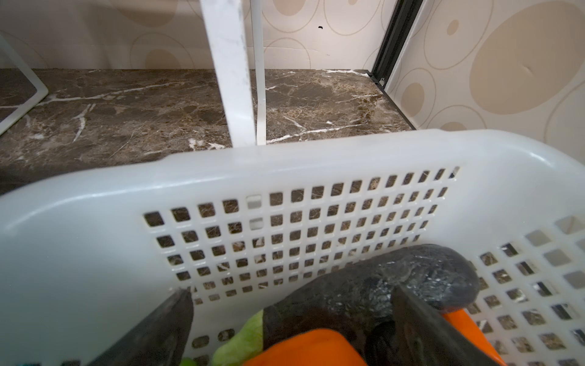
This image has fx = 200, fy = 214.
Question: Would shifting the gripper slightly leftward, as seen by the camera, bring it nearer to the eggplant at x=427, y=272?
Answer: no

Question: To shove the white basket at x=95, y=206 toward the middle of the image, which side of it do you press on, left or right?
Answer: left

